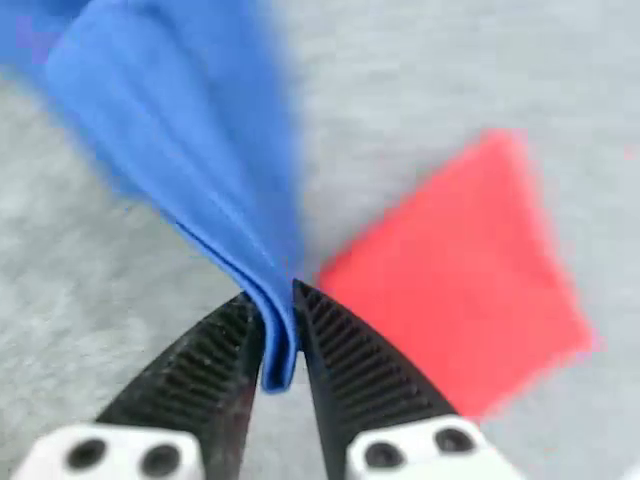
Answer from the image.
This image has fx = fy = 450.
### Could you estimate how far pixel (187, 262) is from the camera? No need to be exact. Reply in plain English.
Roughly 8 inches.

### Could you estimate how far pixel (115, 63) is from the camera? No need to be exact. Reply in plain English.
Roughly 6 inches.

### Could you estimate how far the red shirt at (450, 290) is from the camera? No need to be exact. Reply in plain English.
Roughly 10 inches.

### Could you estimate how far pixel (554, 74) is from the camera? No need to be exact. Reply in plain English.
Roughly 10 inches.

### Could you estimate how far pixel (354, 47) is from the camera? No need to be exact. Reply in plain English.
Roughly 8 inches.

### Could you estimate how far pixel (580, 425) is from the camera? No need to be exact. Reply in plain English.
Roughly 14 inches.

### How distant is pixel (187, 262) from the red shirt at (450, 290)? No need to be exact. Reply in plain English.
About 5 inches, straight-line.

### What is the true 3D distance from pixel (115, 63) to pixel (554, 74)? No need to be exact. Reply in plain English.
Roughly 9 inches in a straight line.

